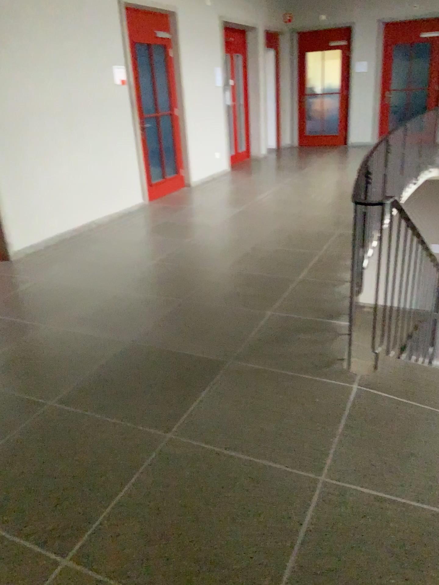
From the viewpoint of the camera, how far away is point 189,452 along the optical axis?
6.75 feet

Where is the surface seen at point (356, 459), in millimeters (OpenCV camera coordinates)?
(554, 695, 1956)

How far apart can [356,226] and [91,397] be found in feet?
6.42

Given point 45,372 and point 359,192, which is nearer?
point 45,372

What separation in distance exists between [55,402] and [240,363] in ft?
3.22

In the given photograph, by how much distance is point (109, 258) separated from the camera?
4.49m

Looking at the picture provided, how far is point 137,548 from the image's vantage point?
1623 millimetres

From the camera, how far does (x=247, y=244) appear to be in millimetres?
4664

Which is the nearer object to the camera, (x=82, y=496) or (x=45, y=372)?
(x=82, y=496)

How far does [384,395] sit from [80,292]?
239cm

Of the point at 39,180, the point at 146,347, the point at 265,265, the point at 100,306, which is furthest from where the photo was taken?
the point at 39,180

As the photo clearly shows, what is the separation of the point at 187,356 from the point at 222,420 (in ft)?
1.99

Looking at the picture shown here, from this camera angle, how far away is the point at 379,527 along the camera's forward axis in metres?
1.66

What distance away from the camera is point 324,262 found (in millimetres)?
4117

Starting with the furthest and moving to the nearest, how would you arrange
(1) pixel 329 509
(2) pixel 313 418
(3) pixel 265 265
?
(3) pixel 265 265 → (2) pixel 313 418 → (1) pixel 329 509

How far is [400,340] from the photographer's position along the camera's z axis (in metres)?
2.82

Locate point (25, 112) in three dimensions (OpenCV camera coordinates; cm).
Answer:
(-187, -169, 472)

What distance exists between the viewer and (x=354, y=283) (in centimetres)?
321

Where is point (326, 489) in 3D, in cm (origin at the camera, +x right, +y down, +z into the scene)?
(40, 76, 182)

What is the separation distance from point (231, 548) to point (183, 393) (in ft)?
3.05

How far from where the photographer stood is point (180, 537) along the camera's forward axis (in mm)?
1663

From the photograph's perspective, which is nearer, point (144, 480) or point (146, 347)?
point (144, 480)

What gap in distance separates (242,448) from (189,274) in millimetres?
2129
